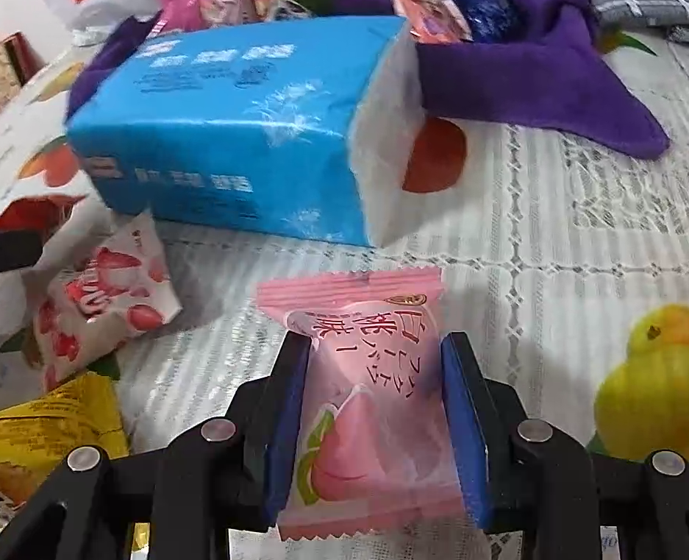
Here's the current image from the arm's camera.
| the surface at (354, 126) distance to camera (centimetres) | 13.7 |
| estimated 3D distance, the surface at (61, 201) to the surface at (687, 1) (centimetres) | 39.8 |
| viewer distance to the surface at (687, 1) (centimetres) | 19.5 |
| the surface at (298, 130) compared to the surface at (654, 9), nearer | surface at (298, 130) |
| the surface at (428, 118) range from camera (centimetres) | 21.3 |
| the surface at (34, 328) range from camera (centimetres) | 17.3 |
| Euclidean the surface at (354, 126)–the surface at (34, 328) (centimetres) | 16.7 |
